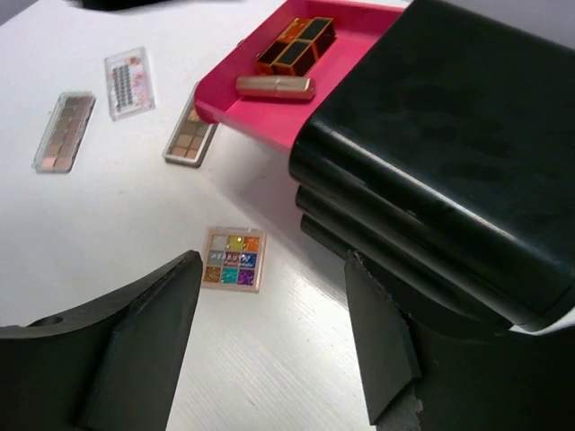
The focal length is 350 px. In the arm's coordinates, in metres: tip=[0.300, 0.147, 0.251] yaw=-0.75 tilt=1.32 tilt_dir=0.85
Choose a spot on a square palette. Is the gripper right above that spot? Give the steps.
Square palette: at (234, 249)
Going straight down, the gripper lands at: (304, 333)
Offset right in the image ≈ -0.077 m
Offset up in the image ≈ 0.092 m
Image right, in the arm's axes = (cos(yaw), sin(yaw)) = (cos(-0.75), sin(-0.75)) = (0.732, -0.682)
Image up, in the arm's axes = (-sin(yaw), cos(yaw)) = (0.682, 0.732)
Move = offset right · image right + offset up · image up = -0.077 · (0.732, -0.682) + 0.092 · (0.682, 0.732) = (0.006, 0.120) m
Target = tip + move = (0.300, 0.147) + (0.006, 0.120) = (0.306, 0.267) m
Distance to move = √(0.006² + 0.120²) = 0.120 m
Lined up (within 0.02 m)? 0.120 ≥ 0.02, so no
